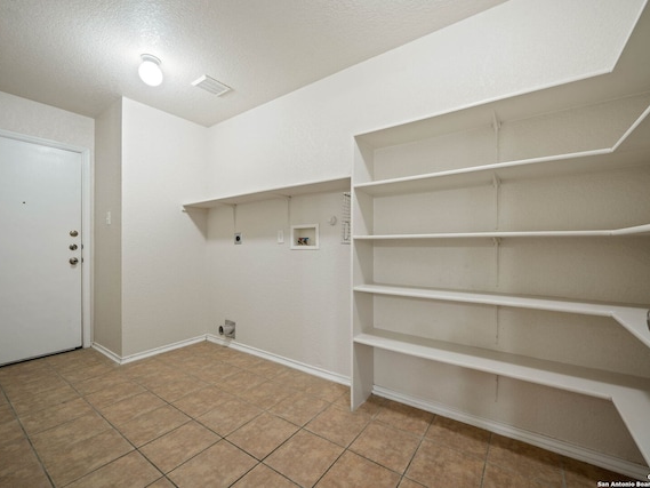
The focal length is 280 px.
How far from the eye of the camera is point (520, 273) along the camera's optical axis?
1.60 m

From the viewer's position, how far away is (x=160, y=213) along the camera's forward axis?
3015mm

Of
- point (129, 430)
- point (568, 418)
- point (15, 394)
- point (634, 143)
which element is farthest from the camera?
point (15, 394)

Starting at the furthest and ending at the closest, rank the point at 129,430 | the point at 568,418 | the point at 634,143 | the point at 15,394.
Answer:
the point at 15,394
the point at 129,430
the point at 568,418
the point at 634,143

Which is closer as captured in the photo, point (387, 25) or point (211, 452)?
point (211, 452)

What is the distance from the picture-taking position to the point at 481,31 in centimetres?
175

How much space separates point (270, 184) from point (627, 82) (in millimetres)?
2466

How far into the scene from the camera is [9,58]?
86.9 inches

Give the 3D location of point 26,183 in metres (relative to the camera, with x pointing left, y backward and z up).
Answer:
(2.93, -2.82, 0.60)

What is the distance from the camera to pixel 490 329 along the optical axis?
168cm

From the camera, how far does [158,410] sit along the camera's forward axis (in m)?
1.96

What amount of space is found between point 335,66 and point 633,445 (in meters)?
2.97

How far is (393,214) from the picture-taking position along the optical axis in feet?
6.66

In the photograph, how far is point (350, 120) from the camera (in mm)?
2264

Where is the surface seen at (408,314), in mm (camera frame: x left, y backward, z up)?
(-593, -1975, -503)

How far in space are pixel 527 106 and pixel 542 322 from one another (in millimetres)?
1175

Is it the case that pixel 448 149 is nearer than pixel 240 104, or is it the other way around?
pixel 448 149

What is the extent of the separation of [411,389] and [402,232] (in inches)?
43.8

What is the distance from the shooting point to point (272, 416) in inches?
73.9

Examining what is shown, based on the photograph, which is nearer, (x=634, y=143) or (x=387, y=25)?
(x=634, y=143)

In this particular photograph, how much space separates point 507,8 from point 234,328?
3.44 meters

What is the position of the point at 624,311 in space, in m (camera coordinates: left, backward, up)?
(-1.26, -1.15, -0.28)

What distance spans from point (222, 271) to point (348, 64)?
2455 mm
